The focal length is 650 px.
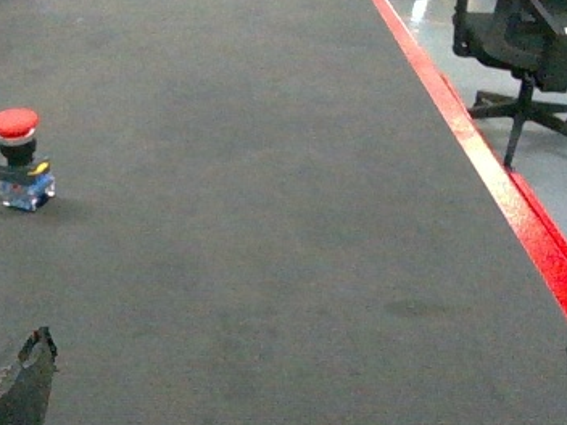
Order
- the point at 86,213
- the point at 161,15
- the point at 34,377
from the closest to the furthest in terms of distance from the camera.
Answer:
the point at 34,377, the point at 86,213, the point at 161,15

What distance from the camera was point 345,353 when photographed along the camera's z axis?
41.1 centimetres

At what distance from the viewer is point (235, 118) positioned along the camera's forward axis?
2.373ft

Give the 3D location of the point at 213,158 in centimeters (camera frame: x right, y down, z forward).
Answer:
(-7.0, -5.3, 63.6)

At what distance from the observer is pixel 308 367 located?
1.307ft

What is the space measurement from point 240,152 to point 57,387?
332mm

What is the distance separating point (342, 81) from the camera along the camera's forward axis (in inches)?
32.68

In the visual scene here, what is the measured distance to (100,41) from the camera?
3.088 feet

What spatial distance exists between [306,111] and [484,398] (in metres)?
0.433

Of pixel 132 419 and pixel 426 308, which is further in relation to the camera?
pixel 426 308

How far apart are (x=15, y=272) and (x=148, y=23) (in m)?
0.654

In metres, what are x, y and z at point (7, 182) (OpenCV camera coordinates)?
(-0.228, -0.024, 0.521)

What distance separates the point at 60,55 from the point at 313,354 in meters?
0.654

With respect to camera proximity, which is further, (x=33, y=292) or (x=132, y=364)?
(x=33, y=292)

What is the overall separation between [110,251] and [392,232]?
226mm

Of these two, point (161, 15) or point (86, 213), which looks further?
point (161, 15)

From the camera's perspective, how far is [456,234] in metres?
0.537

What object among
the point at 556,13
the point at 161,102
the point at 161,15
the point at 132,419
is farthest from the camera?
the point at 556,13

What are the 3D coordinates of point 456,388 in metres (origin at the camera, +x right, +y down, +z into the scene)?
(0.102, 0.105, 0.391)

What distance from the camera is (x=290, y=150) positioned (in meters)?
0.659

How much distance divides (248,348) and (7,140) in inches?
10.12

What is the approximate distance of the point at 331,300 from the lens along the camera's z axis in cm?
45.5

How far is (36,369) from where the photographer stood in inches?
3.59
